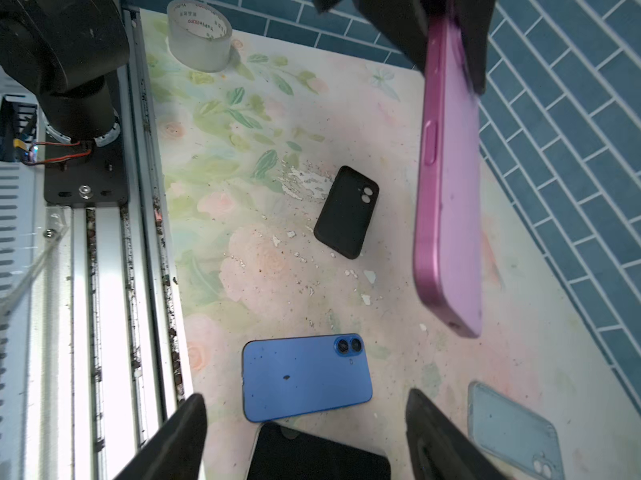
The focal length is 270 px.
Operator: Suppose you list the objects from nearest to farthest relative to the camera. Is the blue phone at (306, 374) listed later than the pink phone at (448, 230)?
Robot: yes
Operator: If you ran a tape measure from the lens to each object, which of the blue phone at (306, 374) or the pink phone at (448, 230) would give the larger reading?
Robot: the blue phone
Operator: A lid slides in horizontally and hides the blue phone at (306, 374) only after hiding the pink phone at (448, 230). From which side of the image does it enter: right or left?
Robot: right
Operator: Suppose the blue phone at (306, 374) slid a tiny bit right within the picture. Would its on-screen distance from the pink phone at (448, 230) grow?
Robot: no
